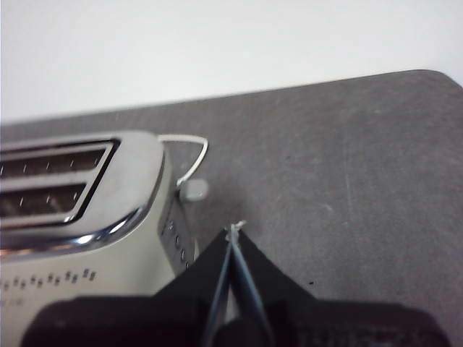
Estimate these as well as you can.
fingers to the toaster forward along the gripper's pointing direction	90 mm
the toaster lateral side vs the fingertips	left
